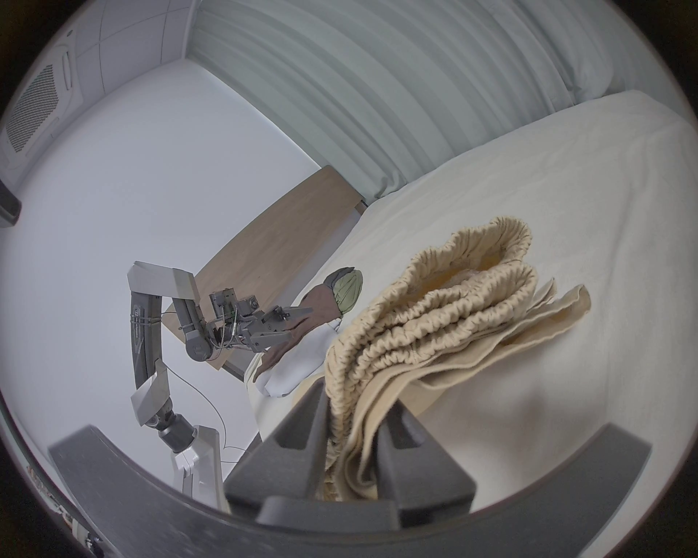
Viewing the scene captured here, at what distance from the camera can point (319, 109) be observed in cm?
99.1

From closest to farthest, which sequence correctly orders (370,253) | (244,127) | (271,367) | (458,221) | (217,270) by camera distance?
(458,221) < (271,367) < (370,253) < (217,270) < (244,127)

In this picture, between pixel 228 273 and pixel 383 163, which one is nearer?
pixel 228 273

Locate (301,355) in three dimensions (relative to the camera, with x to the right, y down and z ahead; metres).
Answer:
(-0.126, 0.204, 0.479)

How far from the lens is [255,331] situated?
0.32 metres

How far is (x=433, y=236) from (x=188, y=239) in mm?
1178

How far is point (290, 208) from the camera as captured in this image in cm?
112.9

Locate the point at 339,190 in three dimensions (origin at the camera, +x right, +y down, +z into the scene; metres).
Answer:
(-0.068, -0.671, 1.346)

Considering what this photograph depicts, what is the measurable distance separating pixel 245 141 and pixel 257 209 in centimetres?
57.5

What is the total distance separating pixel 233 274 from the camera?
90.3cm

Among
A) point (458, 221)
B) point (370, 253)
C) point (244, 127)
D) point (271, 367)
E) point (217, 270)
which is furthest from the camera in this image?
point (244, 127)

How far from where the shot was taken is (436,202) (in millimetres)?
617

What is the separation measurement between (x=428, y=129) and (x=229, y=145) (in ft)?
4.24

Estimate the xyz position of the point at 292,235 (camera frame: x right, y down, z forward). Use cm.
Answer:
(-34.0, -26.8, 110.6)

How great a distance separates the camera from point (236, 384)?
32.89 inches

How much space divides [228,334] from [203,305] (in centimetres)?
66.5

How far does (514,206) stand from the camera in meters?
0.31

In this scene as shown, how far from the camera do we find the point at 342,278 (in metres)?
0.63

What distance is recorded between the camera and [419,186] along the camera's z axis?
92.7 centimetres

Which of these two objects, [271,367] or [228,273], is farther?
[228,273]

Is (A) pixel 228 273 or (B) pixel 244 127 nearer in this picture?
(A) pixel 228 273

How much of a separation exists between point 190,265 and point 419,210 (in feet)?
3.77

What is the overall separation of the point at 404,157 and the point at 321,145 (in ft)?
2.00
